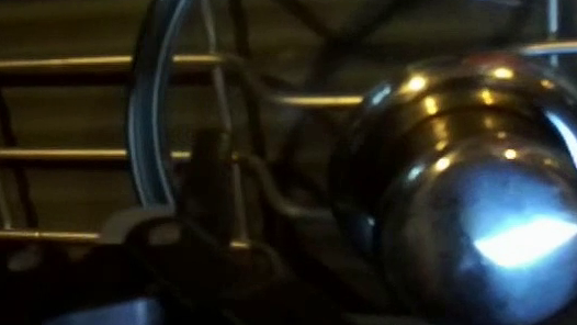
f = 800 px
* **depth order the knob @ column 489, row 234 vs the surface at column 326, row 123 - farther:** The surface at column 326, row 123.
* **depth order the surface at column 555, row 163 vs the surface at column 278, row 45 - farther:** The surface at column 278, row 45.
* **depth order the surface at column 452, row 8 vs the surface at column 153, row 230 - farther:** The surface at column 452, row 8.
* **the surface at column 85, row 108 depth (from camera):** 0.26 meters.
